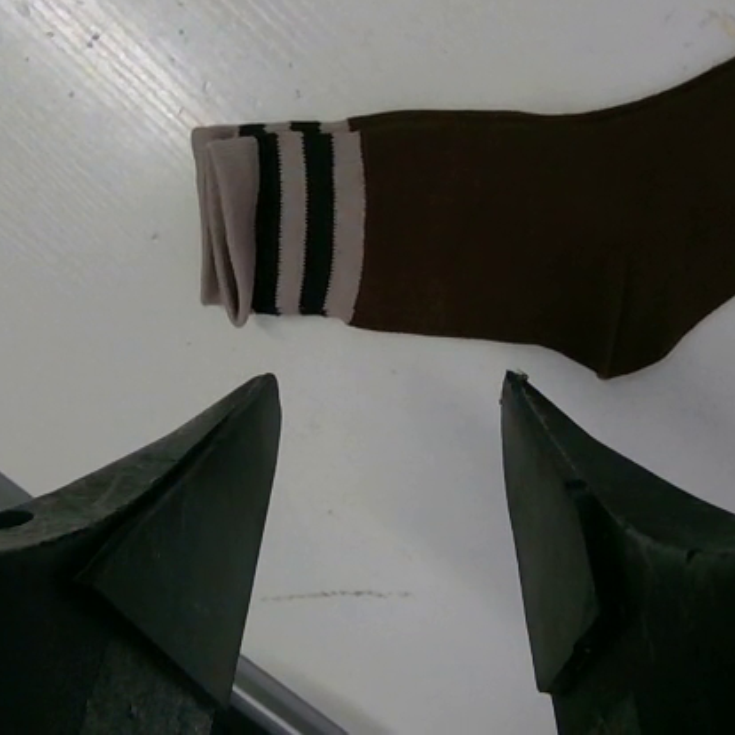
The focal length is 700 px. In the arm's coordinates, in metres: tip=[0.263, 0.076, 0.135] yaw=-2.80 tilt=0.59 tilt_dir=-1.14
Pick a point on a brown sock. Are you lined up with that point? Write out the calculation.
Brown sock: pixel (584, 237)
Where the gripper would land: (420, 263)
Gap right in the image ≈ 0.061 m
Gap up in the image ≈ 0.010 m
Image right, in the arm's axes = (cos(yaw), sin(yaw)) = (cos(-2.80), sin(-2.80)) = (-0.942, -0.335)
Image up, in the arm's axes = (-sin(yaw), cos(yaw)) = (0.335, -0.942)
Move = gap right · image right + gap up · image up = 0.061 · (-0.942, -0.335) + 0.010 · (0.335, -0.942) = (-0.054, -0.030) m
Goal = tip + move = (0.263, 0.076) + (-0.054, -0.030) = (0.209, 0.046) m
Length of the move = √((-0.054)² + (-0.030)²) = 0.062 m
Lined up (within 0.02 m)? 0.062 ≥ 0.02, so no
